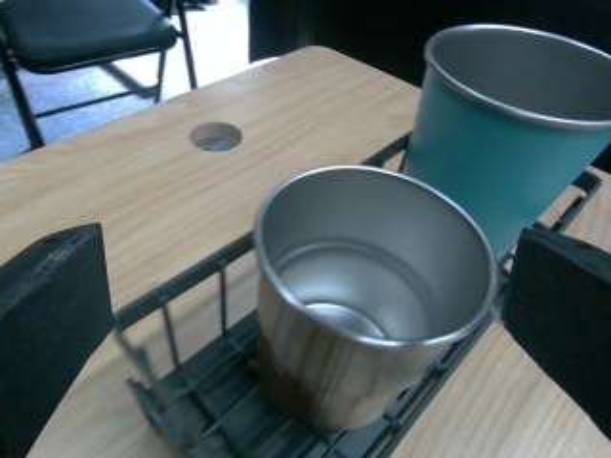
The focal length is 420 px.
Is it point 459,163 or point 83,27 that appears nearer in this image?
point 459,163

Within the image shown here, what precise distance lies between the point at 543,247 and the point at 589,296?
1.2 centimetres

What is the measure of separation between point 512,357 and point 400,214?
15.4cm

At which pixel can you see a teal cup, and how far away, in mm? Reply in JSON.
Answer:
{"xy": [522, 123], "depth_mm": 151}

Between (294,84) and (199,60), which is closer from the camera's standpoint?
(294,84)

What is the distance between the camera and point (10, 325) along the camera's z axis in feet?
0.19

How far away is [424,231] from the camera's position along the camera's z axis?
0.17 meters

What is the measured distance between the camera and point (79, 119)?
1.36 m

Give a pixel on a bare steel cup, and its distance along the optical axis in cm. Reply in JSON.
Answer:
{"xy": [369, 294], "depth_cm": 18.9}

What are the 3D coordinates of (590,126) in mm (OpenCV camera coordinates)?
(96, -35, 149)

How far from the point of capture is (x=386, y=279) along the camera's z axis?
0.18 meters

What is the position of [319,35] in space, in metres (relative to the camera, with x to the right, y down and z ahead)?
(0.048, -0.677, 1.455)

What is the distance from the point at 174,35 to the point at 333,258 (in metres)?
0.99

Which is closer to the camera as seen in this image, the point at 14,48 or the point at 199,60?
the point at 14,48

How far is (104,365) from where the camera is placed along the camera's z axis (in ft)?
0.74

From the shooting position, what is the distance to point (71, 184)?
0.32 m

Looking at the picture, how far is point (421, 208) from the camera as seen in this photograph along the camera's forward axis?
16.6 cm

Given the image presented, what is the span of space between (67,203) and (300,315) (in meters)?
0.27

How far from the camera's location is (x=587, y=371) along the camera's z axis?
7.8 centimetres
